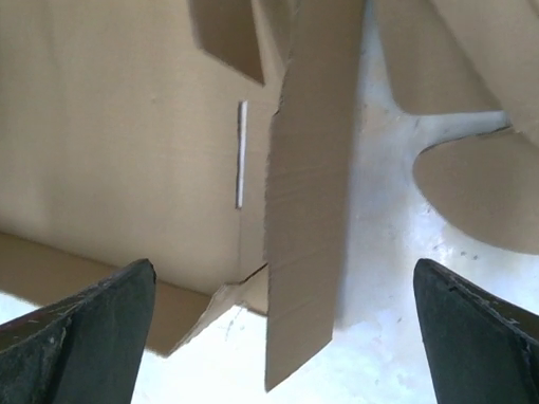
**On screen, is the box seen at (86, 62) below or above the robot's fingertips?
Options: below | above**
above

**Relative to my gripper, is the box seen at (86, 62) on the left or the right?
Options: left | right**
left

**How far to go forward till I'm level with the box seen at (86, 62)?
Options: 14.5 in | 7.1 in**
7.1 in

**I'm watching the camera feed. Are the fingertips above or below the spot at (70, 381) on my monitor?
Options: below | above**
above

